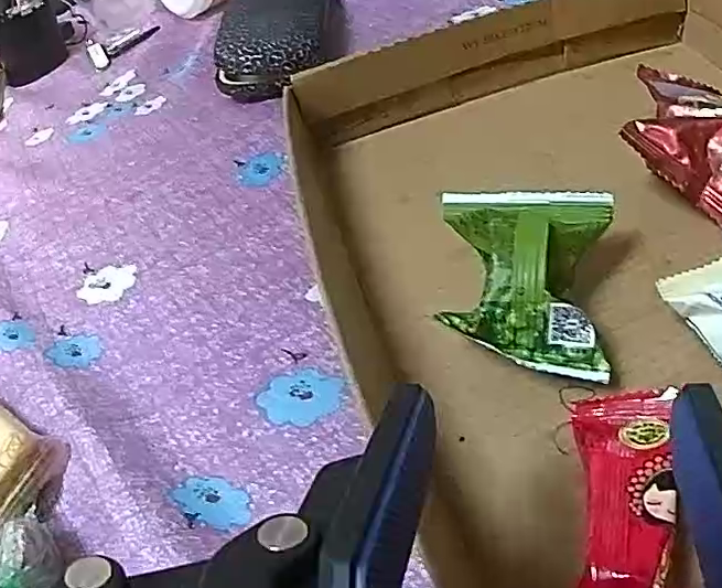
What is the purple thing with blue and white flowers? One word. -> Tablecloth
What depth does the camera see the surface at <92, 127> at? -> around 38.6 cm
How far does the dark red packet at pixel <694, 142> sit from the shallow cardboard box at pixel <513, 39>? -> around 11.5 cm
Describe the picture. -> A gripper reaches over a shallow cardboard box holding green, red and pale wrapped packets, set on a purple flowered cloth with a few other items around it.
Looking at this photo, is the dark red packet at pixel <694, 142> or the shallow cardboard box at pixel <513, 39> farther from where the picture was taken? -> the shallow cardboard box
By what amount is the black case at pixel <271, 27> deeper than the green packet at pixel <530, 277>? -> around 17.2 cm
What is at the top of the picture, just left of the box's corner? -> It is a black, textured case.
